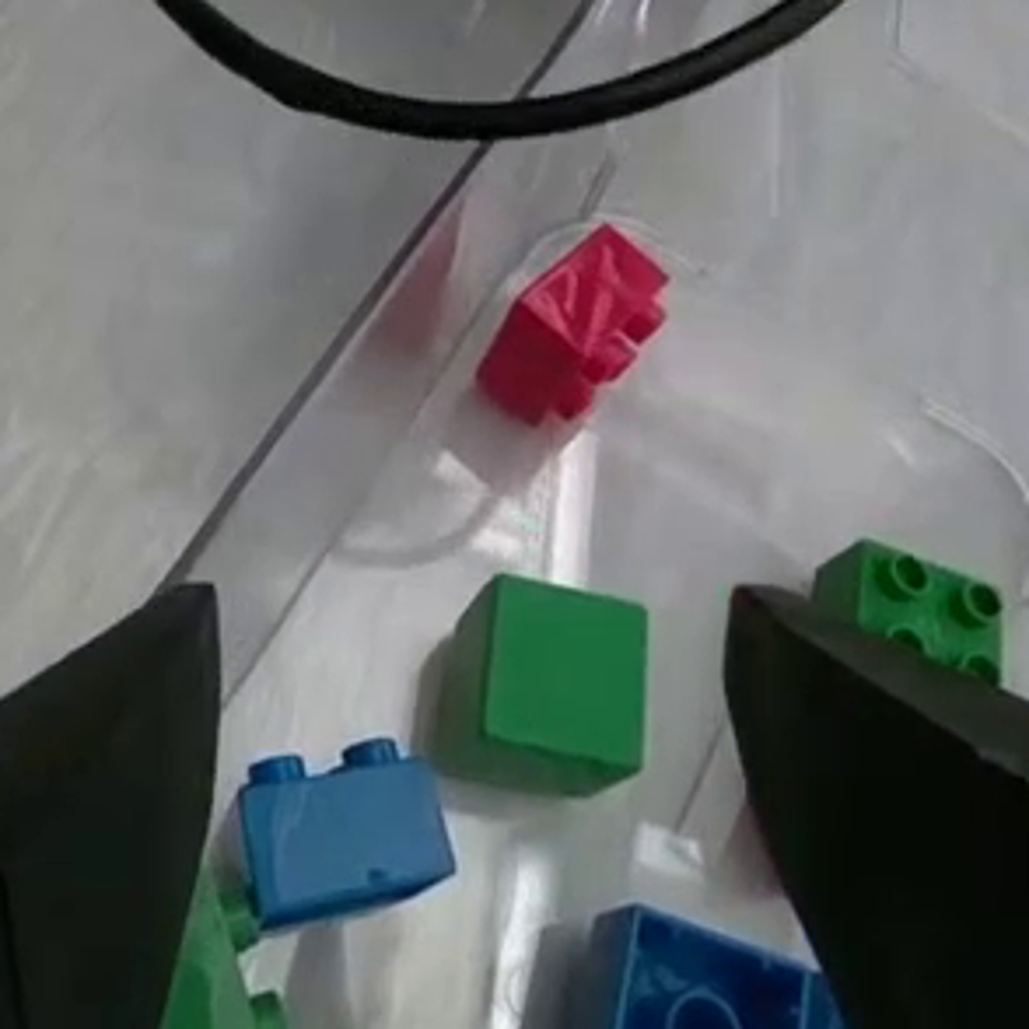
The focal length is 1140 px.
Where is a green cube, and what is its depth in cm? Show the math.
Position in the image: (544, 687)
Endpoints: (529, 788), (567, 588)
Apparent size = √((567 − 529)² + (788 − 588)²) = 204 px
Real size ≈ 3.8 cm
Depth = focal length × real size ÷ apparent size = 1140 × 3.8 ÷ 204 = 21.2 cm
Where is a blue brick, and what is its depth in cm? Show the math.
Position in the image: (348, 852)
Endpoints: (246, 849), (438, 811)
Apparent size = √((438 − 246)² + (849 − 811)²) = 196 px
Real size ≈ 3.2 cm
Depth = focal length × real size ÷ apparent size = 1140 × 3.2 ÷ 196 = 18.6 cm
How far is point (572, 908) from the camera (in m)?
0.212
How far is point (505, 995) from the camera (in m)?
0.202
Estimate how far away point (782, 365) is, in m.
0.281
